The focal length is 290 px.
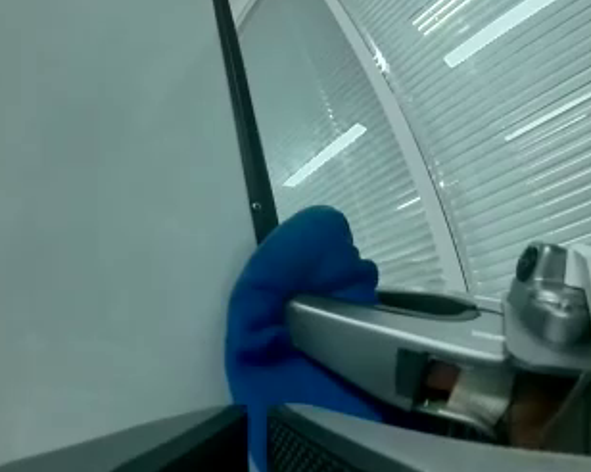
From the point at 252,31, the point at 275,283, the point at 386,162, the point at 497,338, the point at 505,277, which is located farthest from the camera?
the point at 252,31

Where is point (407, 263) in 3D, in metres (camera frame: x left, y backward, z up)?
(-0.240, -0.605, -0.057)

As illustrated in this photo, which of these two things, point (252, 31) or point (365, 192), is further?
point (252, 31)

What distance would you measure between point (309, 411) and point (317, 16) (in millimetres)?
1004

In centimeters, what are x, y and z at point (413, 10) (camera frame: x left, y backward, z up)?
(-29.5, -59.7, 54.2)

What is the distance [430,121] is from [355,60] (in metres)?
0.270

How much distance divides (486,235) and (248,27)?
3.657 feet

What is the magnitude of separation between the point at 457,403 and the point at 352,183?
659 mm

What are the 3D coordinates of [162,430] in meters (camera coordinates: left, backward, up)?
(0.039, -0.069, -0.058)

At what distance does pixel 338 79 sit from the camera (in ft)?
2.434

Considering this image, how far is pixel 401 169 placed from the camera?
0.619m

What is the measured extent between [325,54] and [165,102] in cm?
74.9

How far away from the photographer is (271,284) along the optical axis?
137mm

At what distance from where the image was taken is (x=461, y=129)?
541mm

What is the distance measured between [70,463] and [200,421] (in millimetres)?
43

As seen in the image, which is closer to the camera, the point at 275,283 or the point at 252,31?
the point at 275,283

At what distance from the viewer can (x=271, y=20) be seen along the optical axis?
3.034 ft

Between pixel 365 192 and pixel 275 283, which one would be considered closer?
pixel 275 283

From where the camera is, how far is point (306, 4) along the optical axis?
0.808m

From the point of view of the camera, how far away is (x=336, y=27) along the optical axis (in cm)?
73.4

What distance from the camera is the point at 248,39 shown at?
103.1cm

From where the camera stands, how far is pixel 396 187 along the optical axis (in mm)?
631

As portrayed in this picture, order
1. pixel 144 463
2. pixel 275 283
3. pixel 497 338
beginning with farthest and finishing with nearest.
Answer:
pixel 275 283, pixel 497 338, pixel 144 463
